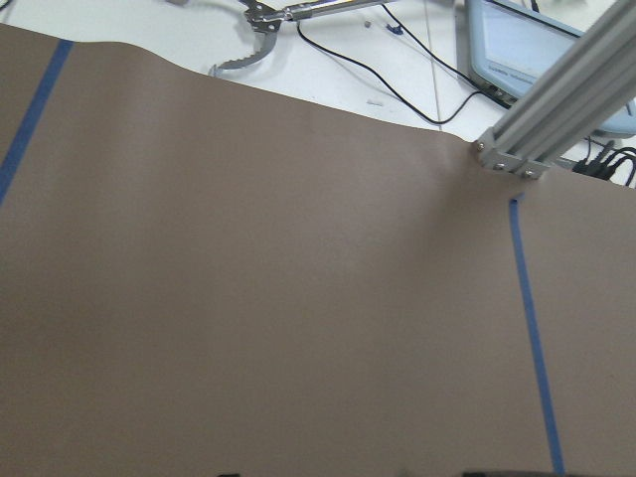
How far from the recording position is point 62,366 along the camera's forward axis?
0.257 metres

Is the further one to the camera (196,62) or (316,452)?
(196,62)

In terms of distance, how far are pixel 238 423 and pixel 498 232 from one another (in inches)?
10.86

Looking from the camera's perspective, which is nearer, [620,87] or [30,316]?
[30,316]

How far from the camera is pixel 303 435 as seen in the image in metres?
0.280

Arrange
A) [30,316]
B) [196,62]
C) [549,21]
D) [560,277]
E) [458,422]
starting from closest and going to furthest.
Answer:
[30,316] < [458,422] < [560,277] < [196,62] < [549,21]

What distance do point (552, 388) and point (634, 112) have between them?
0.582m

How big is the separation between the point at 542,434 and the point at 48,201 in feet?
1.233

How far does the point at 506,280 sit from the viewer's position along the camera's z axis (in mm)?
389

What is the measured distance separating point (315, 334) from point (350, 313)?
31mm

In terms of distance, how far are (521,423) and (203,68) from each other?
478mm

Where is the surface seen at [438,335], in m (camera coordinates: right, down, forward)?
(0.089, 0.070, 0.344)

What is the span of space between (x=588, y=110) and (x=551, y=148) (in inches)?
1.99

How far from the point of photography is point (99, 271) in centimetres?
28.7

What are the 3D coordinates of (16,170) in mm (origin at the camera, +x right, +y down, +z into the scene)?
(-196, -46, 299)

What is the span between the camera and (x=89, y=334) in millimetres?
269

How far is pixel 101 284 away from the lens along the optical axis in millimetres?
283

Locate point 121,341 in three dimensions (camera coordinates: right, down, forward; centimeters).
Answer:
(-11.6, 5.9, 27.3)

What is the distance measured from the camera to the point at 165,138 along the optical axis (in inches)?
13.59

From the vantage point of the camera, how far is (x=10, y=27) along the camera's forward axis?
34.8 centimetres

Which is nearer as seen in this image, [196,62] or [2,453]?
[2,453]

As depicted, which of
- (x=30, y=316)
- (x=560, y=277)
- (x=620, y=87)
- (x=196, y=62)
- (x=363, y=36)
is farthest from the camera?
(x=363, y=36)

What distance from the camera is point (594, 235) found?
452 mm
